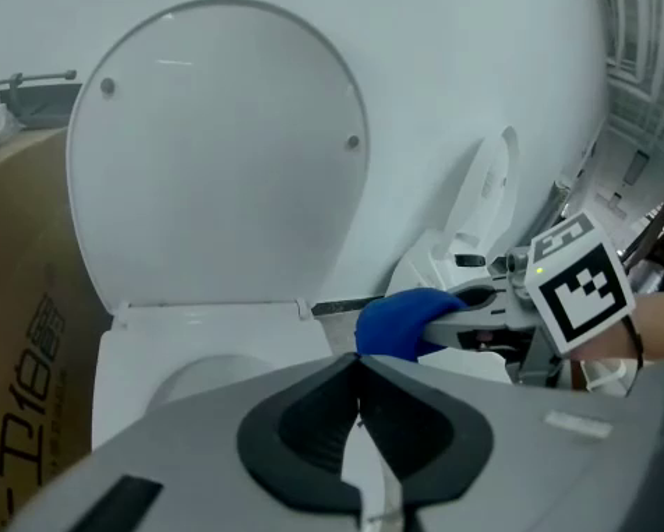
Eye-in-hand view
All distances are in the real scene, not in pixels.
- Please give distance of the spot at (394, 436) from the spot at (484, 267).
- ~37.4 inches
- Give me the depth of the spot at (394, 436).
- About 2.9 inches from the camera.
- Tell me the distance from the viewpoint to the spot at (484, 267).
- About 30.7 inches from the camera.
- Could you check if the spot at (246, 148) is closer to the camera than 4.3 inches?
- Nope.
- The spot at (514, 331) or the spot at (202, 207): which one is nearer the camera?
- The spot at (514, 331), I think.
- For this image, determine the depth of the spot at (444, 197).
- I'd say 29.1 inches.
